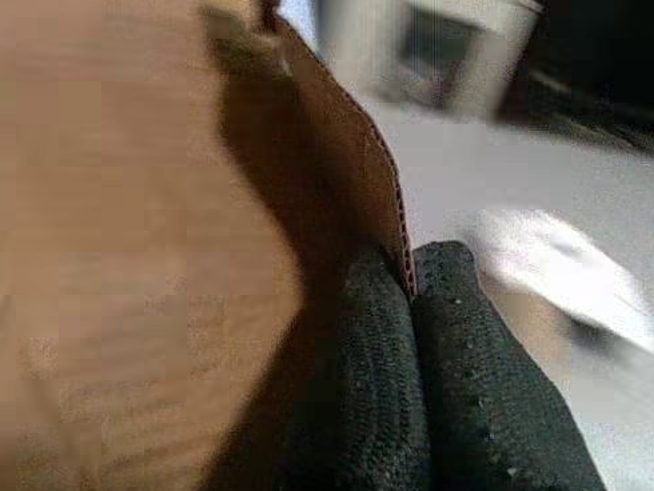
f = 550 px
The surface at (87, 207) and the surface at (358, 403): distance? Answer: About 84 millimetres.
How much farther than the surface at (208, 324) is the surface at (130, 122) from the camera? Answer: About 34 millimetres.
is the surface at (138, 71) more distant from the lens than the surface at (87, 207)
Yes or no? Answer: Yes.
